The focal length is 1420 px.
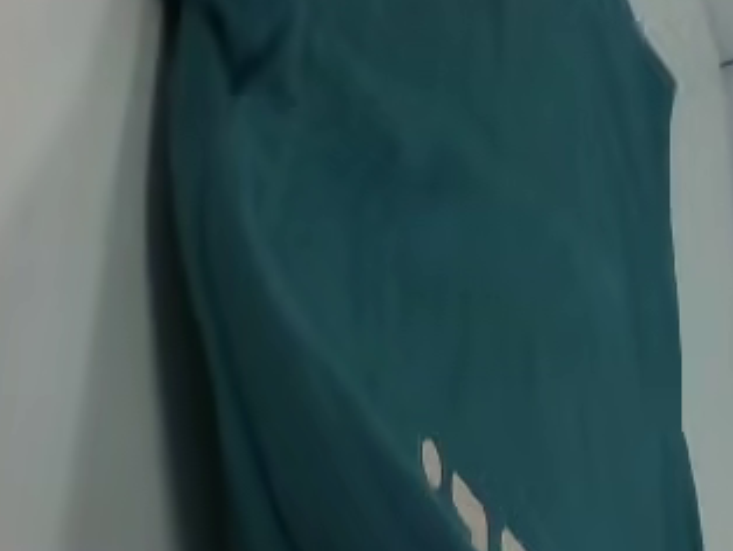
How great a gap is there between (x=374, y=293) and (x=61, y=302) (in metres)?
0.13

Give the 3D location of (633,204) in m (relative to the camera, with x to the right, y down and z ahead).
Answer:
(0.139, -0.037, 0.740)

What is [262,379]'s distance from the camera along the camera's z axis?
0.839 ft

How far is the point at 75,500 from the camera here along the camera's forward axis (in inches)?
9.04

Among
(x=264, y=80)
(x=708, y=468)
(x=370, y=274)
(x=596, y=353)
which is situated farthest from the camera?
(x=708, y=468)

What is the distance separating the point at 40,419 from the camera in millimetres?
226

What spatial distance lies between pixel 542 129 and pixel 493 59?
0.06 metres

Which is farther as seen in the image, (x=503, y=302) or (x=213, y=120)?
(x=503, y=302)

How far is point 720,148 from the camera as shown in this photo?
1.17 m

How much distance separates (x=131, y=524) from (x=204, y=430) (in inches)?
1.30

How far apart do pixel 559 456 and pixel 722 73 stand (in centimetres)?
86.3

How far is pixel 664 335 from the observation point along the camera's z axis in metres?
0.74

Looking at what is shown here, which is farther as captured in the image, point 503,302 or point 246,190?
point 503,302

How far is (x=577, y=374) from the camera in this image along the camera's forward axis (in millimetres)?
558

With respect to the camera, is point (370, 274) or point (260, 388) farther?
point (370, 274)

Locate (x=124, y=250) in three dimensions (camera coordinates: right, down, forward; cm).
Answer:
(-4.4, -0.4, 26.0)

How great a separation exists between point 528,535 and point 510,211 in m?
0.12

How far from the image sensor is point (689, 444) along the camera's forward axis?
2.515 feet

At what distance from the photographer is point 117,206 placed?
0.26 metres

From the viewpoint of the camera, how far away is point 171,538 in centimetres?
25.4

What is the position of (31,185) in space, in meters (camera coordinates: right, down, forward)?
(-0.055, -0.015, 0.238)

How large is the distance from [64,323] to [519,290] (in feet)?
0.92

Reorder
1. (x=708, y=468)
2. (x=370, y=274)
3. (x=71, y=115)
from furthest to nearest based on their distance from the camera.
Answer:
(x=708, y=468) → (x=370, y=274) → (x=71, y=115)
